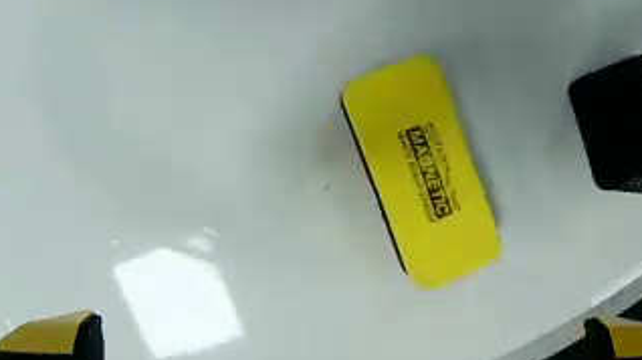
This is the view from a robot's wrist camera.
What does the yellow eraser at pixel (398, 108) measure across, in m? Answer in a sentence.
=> A grasp on the yellow eraser at pixel (398, 108) requires a jaw opening of about 0.048 metres.
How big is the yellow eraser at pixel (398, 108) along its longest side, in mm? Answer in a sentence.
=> The length of the yellow eraser at pixel (398, 108) is about 108 millimetres.
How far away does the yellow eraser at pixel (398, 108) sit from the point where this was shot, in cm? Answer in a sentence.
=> The depth of the yellow eraser at pixel (398, 108) is 20.0 centimetres.
